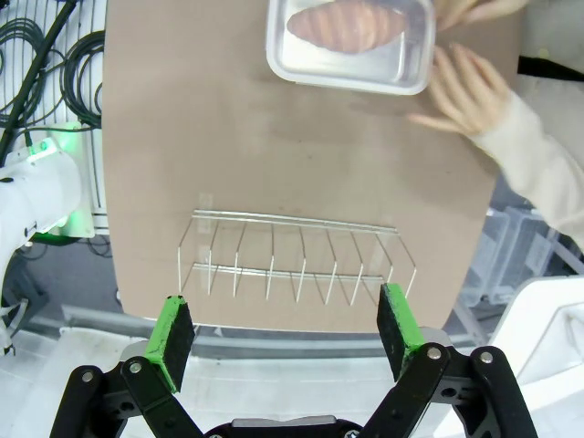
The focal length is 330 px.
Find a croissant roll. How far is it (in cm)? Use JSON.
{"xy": [345, 26], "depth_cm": 33.0}
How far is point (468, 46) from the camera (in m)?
0.377
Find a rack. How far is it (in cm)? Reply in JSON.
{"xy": [301, 255], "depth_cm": 49.7}
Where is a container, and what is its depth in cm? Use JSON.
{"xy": [396, 67], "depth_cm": 39.1}
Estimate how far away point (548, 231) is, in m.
1.471
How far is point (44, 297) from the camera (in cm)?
155.9
